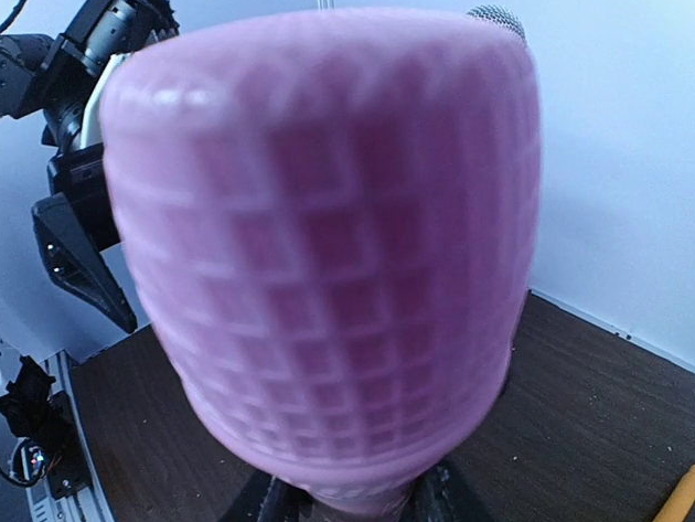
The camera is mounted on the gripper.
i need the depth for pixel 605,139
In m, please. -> 0.424 m
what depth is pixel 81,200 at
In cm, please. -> 17.9 cm
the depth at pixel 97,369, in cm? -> 53.4 cm
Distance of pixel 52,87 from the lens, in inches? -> 7.8 in
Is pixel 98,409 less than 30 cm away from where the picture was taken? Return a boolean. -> false
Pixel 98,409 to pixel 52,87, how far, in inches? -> 18.7 in
